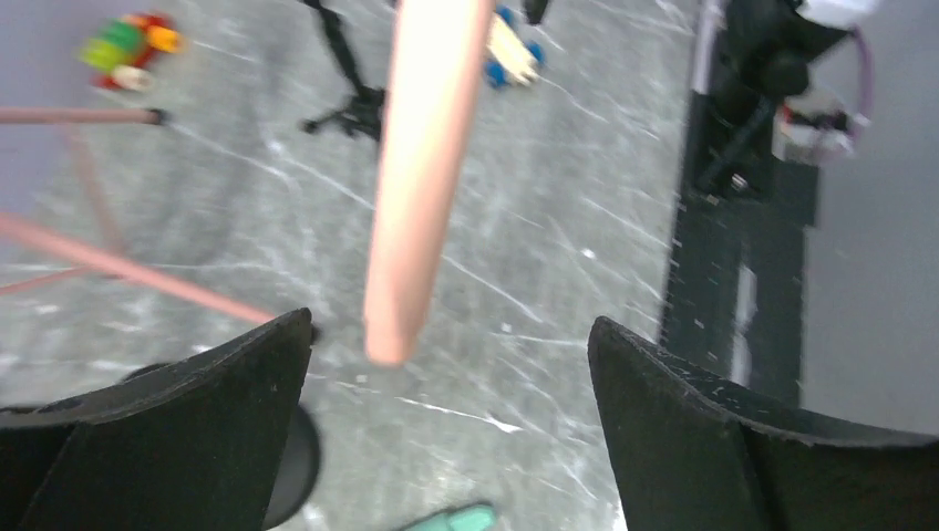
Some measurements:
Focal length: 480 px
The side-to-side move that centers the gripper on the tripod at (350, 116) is 12.9 centimetres left.
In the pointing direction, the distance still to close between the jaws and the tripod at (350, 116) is 38.5 centimetres.
